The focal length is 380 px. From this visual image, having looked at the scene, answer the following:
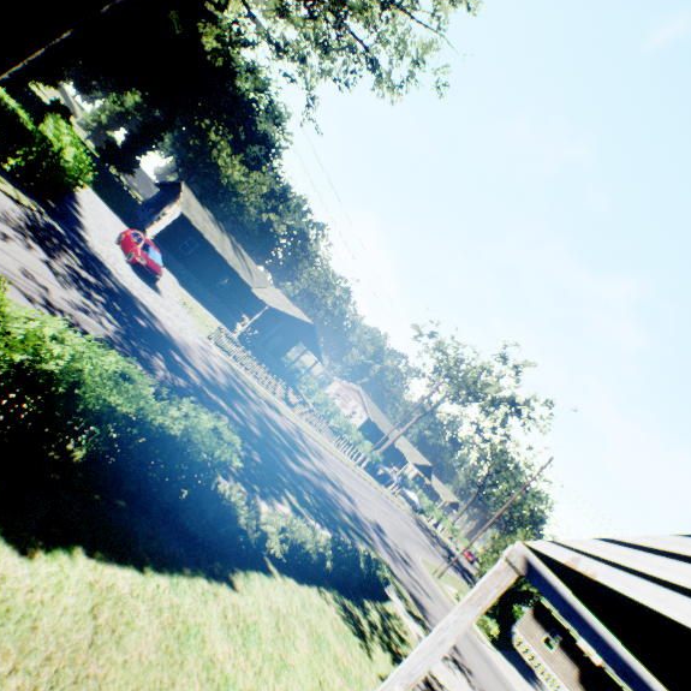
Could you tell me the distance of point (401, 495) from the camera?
57920mm

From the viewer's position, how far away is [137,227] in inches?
1486

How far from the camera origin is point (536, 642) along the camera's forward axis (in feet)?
109

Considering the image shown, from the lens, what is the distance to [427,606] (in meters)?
18.5

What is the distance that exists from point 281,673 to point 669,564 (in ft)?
22.7

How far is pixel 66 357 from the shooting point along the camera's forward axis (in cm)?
505

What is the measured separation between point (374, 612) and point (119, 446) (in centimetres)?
1038

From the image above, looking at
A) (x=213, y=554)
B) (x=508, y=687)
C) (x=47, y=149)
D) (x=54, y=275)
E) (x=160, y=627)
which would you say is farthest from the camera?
(x=508, y=687)

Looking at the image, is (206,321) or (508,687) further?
(206,321)

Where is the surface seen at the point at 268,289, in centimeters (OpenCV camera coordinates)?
(-901, -658, 4534)

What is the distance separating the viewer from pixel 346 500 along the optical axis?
71.8 ft

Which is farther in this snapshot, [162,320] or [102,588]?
[162,320]

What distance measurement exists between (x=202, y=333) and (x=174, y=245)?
49.1 ft

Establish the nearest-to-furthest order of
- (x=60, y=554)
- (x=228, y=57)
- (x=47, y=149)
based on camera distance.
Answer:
(x=60, y=554), (x=47, y=149), (x=228, y=57)

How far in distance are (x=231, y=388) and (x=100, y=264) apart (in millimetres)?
7982

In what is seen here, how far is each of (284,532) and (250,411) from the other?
1033cm

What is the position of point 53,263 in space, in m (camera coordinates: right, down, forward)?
(-9.39, -2.61, 12.55)

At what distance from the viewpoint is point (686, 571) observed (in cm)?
198

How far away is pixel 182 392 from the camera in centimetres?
1329

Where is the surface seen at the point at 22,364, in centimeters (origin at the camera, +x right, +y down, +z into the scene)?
(-397, 24, 480)

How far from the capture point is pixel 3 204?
42.3ft

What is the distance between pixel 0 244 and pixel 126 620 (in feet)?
34.4

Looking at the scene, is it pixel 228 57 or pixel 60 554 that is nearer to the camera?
pixel 60 554
